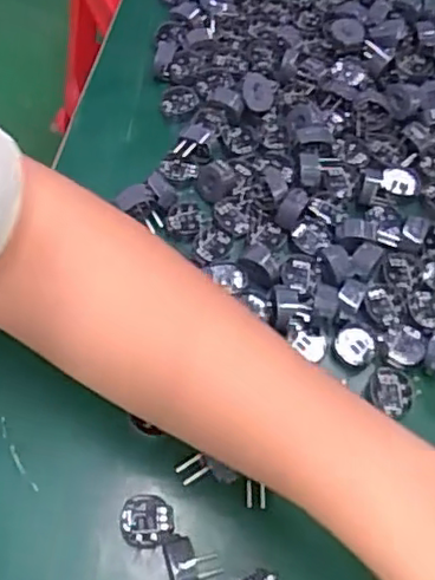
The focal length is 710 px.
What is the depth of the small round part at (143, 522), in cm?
39.1
